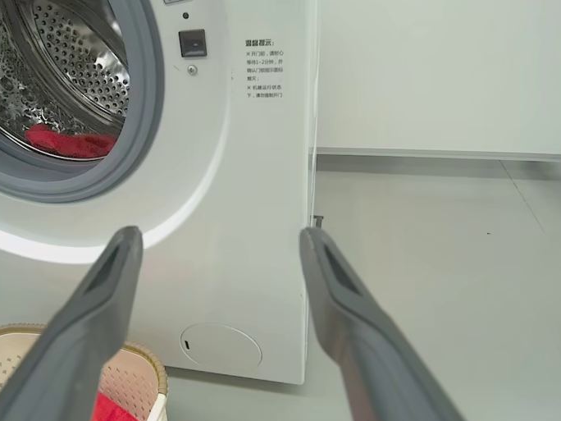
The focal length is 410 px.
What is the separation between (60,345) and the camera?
63mm

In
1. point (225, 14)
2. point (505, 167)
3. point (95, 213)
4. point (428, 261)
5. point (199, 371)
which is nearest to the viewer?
point (225, 14)

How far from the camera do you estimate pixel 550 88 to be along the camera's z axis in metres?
0.866

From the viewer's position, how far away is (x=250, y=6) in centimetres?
27.5

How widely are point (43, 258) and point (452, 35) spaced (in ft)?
2.646

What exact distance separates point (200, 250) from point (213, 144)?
0.382 ft

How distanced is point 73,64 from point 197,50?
49.9 cm

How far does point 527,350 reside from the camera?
2.077 ft

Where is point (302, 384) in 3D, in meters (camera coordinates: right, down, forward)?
(0.027, 0.232, 0.559)

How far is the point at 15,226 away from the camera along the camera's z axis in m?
0.434

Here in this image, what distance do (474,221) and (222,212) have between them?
0.662 m

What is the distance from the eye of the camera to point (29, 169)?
425 millimetres

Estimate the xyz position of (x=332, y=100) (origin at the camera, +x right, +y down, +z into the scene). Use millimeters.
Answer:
(111, -241, 916)

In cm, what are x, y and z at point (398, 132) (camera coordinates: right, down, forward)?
(25.6, -17.4, 95.5)

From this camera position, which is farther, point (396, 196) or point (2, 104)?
point (396, 196)

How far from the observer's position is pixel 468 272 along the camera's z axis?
76.0 centimetres

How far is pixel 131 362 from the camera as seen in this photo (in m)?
0.438

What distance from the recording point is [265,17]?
27.9cm

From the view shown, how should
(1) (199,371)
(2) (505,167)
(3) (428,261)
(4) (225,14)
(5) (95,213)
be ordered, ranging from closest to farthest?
1. (4) (225,14)
2. (5) (95,213)
3. (1) (199,371)
4. (3) (428,261)
5. (2) (505,167)

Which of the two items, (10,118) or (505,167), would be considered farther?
(505,167)

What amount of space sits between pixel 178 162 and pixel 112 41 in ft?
1.358

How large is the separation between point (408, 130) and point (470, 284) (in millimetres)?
368

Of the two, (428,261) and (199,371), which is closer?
(199,371)
